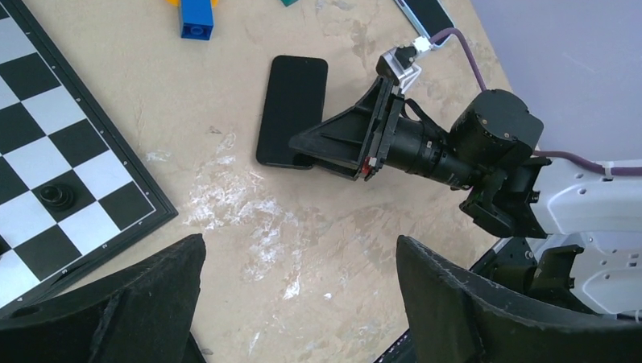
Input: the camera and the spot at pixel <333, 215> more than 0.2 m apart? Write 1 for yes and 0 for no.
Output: 1
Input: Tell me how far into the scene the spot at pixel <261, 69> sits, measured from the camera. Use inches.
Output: About 17 in.
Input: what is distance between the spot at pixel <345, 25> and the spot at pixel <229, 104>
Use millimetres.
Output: Best guess: 219 mm.
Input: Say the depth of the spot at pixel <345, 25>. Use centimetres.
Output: Close to 50 cm.
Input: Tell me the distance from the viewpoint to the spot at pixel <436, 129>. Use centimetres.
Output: I'd say 37 cm.
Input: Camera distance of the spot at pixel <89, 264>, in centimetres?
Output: It's 30 cm away.
